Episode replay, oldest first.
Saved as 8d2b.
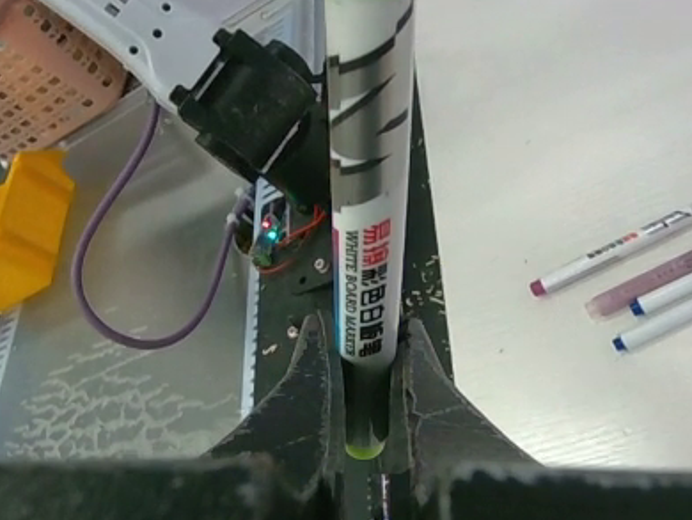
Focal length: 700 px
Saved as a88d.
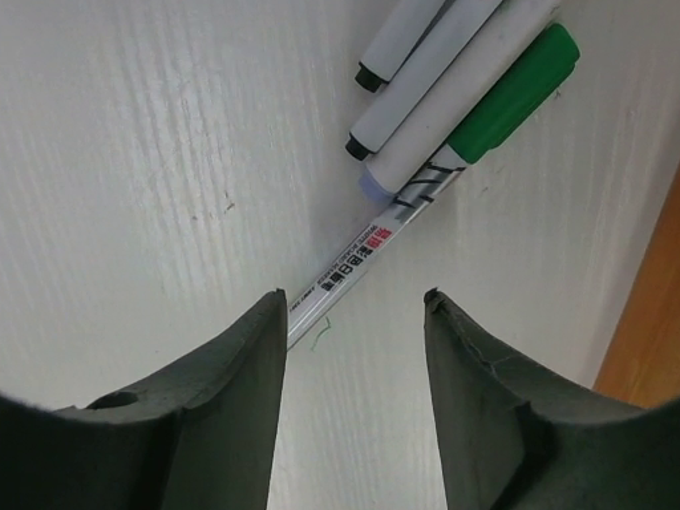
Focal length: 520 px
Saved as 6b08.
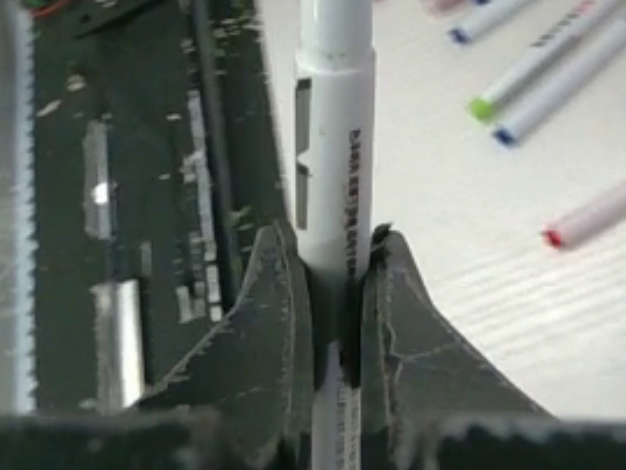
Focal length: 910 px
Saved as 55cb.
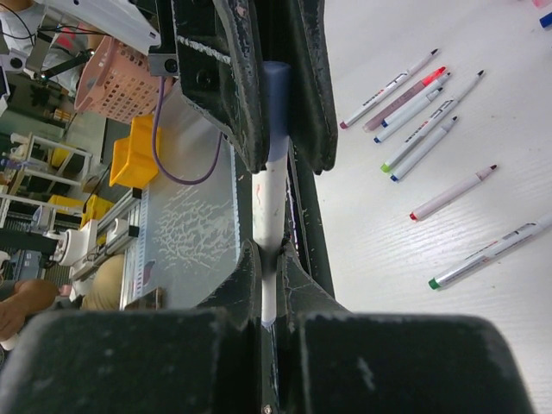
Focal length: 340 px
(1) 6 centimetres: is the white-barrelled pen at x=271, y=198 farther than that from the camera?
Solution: yes
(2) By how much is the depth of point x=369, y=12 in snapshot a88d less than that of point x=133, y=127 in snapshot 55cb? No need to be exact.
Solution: 68 centimetres
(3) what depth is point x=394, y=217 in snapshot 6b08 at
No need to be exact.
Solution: 40 centimetres
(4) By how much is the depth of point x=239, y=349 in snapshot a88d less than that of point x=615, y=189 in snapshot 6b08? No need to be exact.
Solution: 25 centimetres
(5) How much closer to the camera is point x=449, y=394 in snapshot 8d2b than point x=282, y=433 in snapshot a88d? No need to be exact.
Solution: 12 centimetres
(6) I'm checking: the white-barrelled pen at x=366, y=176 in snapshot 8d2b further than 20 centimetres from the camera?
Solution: no
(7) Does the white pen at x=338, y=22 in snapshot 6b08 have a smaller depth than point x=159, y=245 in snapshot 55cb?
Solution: yes
